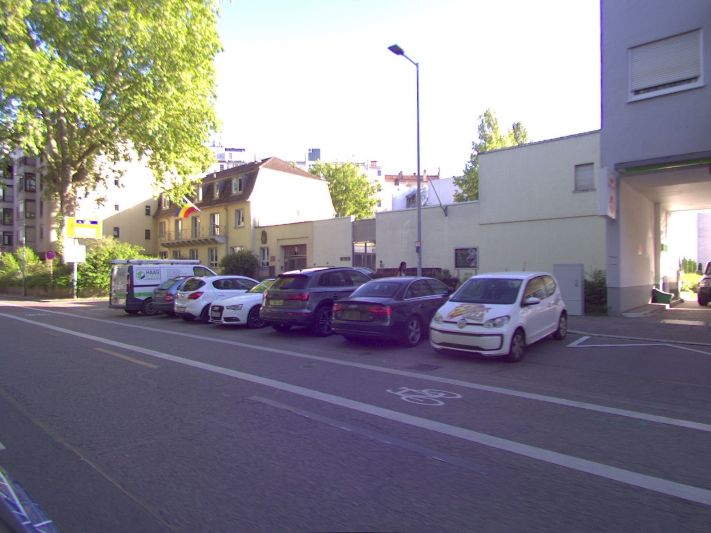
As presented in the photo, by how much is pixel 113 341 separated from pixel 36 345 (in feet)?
4.78

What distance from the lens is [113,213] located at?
154 ft

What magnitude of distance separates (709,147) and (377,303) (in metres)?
8.98

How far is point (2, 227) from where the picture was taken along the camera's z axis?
51410 mm

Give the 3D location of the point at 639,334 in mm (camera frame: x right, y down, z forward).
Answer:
(6116, 1430, 9515)

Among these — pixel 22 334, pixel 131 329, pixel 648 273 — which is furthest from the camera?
pixel 648 273

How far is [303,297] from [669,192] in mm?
12053

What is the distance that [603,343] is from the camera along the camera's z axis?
8.87 m

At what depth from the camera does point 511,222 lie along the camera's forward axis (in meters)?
23.3

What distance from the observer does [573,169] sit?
840 inches

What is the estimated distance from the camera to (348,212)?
48387 mm

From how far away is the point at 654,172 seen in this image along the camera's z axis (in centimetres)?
1140

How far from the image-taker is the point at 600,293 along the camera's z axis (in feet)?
40.9

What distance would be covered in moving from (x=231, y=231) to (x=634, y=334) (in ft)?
118

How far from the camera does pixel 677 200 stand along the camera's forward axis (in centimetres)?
1574

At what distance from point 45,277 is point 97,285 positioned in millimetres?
5327

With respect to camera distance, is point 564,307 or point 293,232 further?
point 293,232

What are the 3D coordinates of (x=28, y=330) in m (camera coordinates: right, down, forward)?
(-9.27, 1.77, 12.62)

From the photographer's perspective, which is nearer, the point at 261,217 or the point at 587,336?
the point at 587,336

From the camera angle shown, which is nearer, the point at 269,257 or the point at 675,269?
the point at 675,269

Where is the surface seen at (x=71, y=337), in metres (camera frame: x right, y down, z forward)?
(-7.11, 1.72, 11.16)

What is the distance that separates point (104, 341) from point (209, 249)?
3332 centimetres

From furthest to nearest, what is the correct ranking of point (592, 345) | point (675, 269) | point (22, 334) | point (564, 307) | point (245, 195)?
point (245, 195)
point (675, 269)
point (22, 334)
point (564, 307)
point (592, 345)
